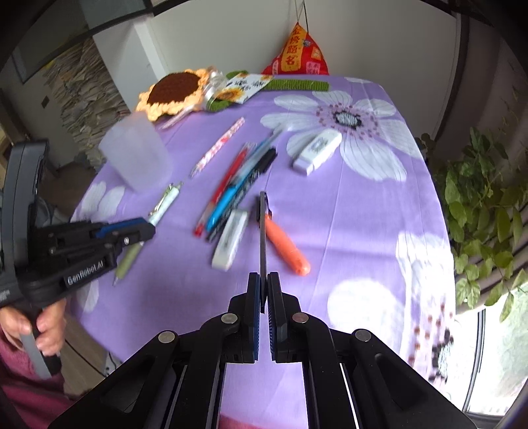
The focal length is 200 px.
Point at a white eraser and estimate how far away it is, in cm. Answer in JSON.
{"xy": [233, 230], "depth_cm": 18.3}
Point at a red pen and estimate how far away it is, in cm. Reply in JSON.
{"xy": [248, 146], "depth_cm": 25.3}
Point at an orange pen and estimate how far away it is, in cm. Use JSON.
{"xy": [284, 246], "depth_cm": 16.7}
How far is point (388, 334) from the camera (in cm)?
12.1
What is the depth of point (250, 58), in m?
0.504
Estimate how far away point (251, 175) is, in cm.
21.4
